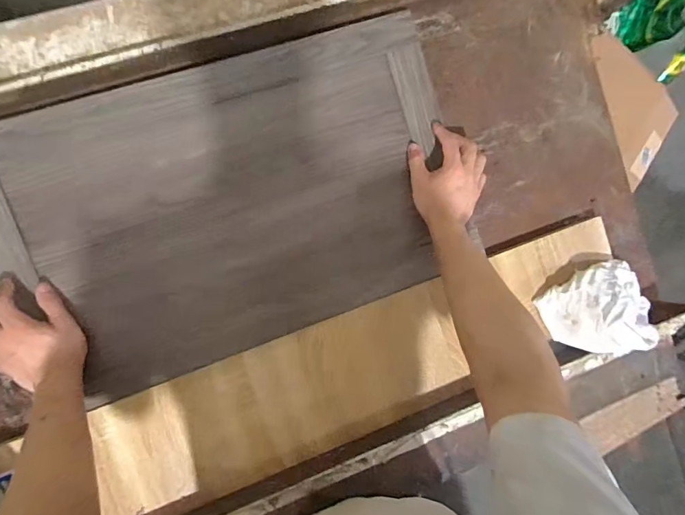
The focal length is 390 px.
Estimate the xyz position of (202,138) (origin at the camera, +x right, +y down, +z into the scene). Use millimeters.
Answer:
(-196, -166, 549)

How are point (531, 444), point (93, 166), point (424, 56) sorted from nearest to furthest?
point (531, 444), point (93, 166), point (424, 56)

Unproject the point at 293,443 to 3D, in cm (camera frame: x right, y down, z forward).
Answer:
(-6.8, 25.9, 54.8)

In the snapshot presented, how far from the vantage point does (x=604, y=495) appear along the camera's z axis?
270 millimetres

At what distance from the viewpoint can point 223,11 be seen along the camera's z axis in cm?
52.8

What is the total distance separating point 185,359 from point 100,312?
0.417ft

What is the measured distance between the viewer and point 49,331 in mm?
486

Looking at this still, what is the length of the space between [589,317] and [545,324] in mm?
60

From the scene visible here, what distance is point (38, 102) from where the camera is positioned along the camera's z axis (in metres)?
0.496

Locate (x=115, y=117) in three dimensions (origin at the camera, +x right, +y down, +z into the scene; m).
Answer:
(-0.306, -0.189, 0.531)

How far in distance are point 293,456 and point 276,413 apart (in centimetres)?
6.3

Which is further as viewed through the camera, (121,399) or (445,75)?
(445,75)

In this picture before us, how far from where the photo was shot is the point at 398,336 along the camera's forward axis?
0.574 metres

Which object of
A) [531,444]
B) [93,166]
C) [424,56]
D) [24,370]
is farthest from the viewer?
[424,56]

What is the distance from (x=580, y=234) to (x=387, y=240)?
310 millimetres

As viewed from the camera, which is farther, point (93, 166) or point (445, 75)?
point (445, 75)

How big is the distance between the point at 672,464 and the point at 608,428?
3.494 feet

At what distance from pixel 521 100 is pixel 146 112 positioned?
1.858 ft

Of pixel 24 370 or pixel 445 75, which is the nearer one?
pixel 24 370

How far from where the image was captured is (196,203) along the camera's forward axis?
0.553 m

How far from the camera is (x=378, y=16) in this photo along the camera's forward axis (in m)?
0.582

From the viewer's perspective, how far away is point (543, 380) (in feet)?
1.219

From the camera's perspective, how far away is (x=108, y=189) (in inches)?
21.16
